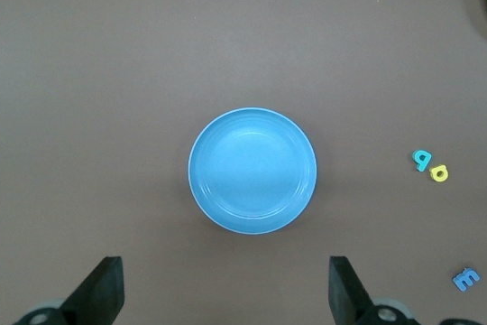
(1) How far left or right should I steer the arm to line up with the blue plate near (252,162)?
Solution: right by 16 mm
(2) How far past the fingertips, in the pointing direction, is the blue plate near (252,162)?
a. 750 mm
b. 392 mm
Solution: b
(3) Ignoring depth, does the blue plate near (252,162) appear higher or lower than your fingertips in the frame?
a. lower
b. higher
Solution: b
